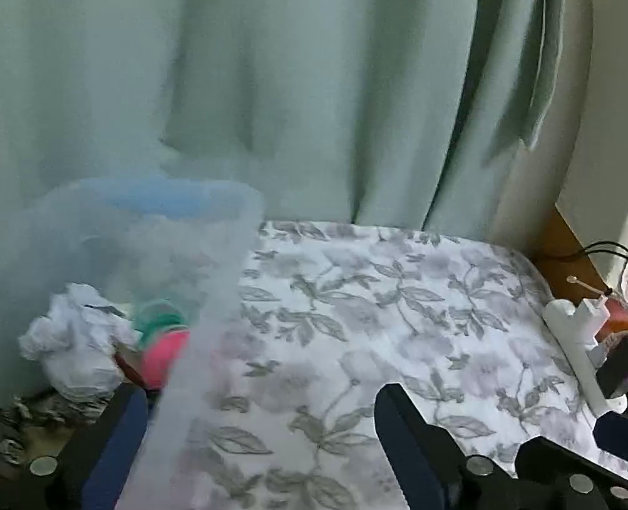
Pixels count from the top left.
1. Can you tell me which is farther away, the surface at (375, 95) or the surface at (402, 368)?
The surface at (375, 95).
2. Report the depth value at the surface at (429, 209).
22.4 in.
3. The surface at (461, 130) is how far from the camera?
19.0 in.
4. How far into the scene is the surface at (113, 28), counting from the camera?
13.4 in.
